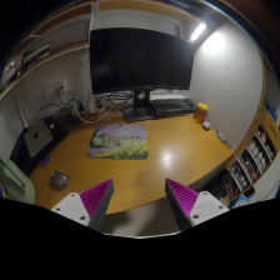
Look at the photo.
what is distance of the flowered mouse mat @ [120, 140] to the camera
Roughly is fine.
19 inches.

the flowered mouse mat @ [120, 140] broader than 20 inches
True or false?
False.

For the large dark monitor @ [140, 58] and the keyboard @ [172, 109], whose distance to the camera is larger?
The keyboard.

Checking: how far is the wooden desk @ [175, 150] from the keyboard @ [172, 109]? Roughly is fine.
11 inches.

